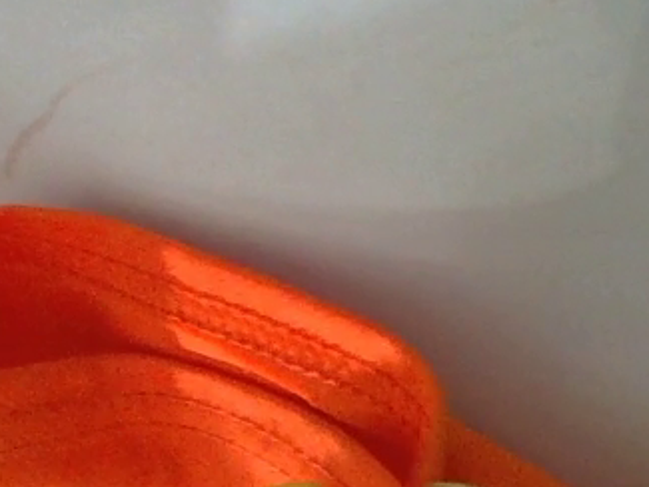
depth of the surface at 276,2: 122 millimetres
distance the surface at 618,254 to the surface at 238,60: 66 millimetres
the surface at 450,300 distance from lens: 125 millimetres
the surface at 238,60 distance to camera: 128 millimetres
d(the surface at 488,372, the surface at 450,300): 13 millimetres
range the surface at 126,432 to the surface at 276,2: 74 millimetres
the surface at 36,440 distance to camera: 130 millimetres
